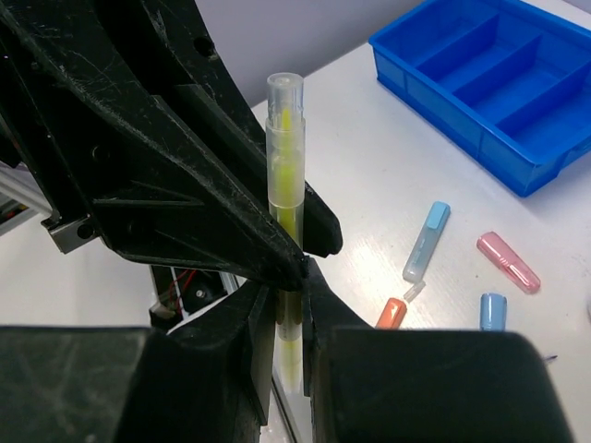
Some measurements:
Depth to the blue tray near (493, 69), please. Measure in millimetres. Roughly is fine.
Answer:
527 mm
Depth to the pink marker near (491, 245), please. Measure in millimetres. Roughly is fine.
Answer:
447 mm
Depth to the blue marker near (416, 268), please. Measure in millimetres. Roughly is fine.
Answer:
465 mm
Tell me how wide the pink marker near (491, 245) is. Measure in millimetres. Roughly is fine.
Answer:
27 mm
Distance from the blue marker near (416, 268) to the blue tray near (493, 69), in millimetres? Roughly is fine.
Answer:
319 mm
